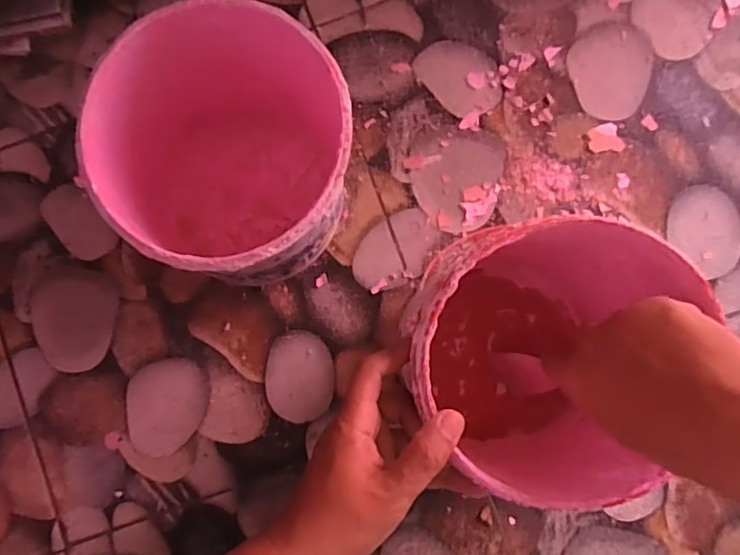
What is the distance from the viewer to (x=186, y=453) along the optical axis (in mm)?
508

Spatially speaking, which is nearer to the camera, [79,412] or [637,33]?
[79,412]

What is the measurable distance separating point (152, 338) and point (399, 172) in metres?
0.292

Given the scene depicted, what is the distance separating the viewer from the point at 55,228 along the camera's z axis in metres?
0.514

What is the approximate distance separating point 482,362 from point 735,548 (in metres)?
0.272

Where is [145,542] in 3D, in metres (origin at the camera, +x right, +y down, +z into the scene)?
(-0.219, 0.258, 0.500)

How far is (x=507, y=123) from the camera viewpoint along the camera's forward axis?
0.556 m

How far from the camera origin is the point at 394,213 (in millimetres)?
539

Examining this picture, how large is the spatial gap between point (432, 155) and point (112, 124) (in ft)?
0.973

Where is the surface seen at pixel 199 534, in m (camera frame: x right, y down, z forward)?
(-0.166, 0.251, 0.507)

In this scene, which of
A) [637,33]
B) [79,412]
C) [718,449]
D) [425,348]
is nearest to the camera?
[718,449]

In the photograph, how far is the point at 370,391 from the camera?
0.341m

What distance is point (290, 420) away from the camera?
1.688 ft

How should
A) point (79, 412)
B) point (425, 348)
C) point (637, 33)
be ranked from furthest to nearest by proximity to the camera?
point (637, 33) → point (79, 412) → point (425, 348)

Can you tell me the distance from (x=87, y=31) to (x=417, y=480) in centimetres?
51.3

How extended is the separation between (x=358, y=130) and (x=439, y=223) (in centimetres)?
12.2

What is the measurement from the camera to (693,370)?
0.951ft

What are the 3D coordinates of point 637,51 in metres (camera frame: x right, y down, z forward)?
(0.252, -0.216, 0.573)

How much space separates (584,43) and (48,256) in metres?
0.567

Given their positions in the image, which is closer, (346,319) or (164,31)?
(164,31)

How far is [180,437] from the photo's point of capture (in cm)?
50.9

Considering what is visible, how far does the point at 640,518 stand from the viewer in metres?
0.525
